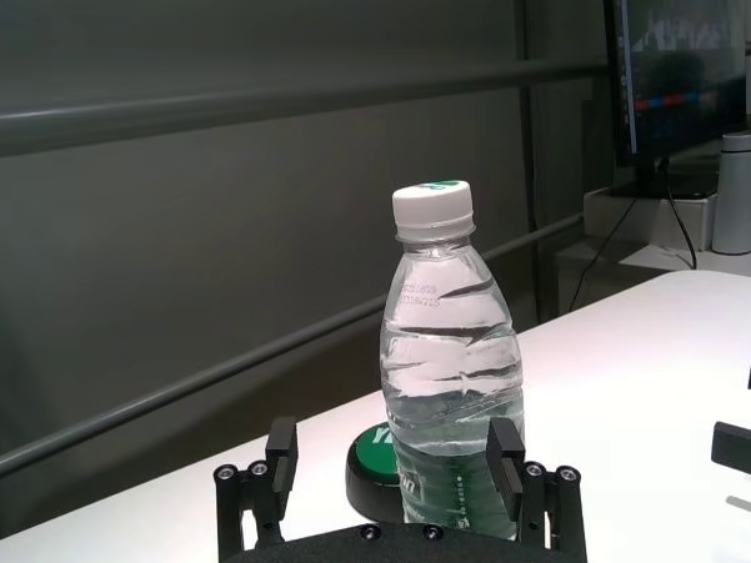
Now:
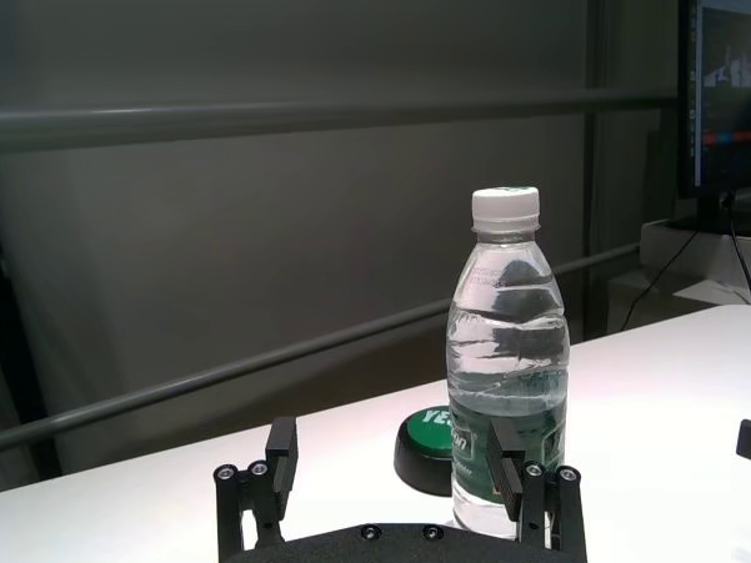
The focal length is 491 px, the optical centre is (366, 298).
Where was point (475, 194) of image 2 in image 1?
[396, 194]
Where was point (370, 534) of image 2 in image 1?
on the gripper
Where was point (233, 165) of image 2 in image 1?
[152, 168]
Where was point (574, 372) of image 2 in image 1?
[530, 364]
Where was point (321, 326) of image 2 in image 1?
[269, 330]
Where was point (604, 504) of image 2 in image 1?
hidden
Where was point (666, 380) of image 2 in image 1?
[623, 360]
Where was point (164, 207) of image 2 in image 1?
[78, 221]
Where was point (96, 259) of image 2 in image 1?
[5, 285]
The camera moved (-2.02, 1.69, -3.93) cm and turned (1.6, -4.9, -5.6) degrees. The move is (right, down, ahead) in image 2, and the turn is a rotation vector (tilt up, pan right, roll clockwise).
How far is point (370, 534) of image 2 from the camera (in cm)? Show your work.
Same point in image 1: it moves with the camera, so can't triangulate
Depth ≈ 10.4 cm
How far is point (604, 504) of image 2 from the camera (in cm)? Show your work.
Same point in image 1: hidden, so can't triangulate
Depth ≈ 33.0 cm
